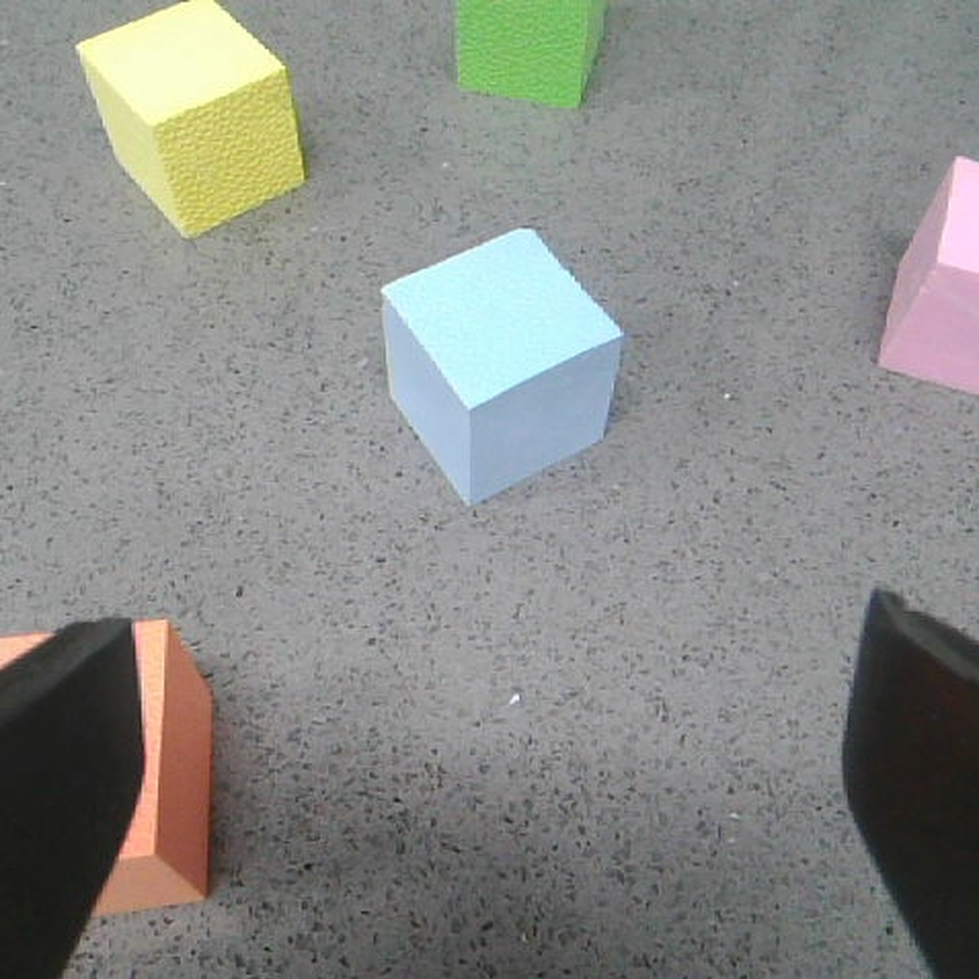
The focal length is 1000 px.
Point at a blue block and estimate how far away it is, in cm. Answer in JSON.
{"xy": [503, 358], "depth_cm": 32.0}
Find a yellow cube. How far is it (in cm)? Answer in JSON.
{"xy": [193, 97], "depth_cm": 38.7}
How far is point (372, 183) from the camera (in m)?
0.450
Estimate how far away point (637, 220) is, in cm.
44.3
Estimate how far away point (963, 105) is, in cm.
49.2
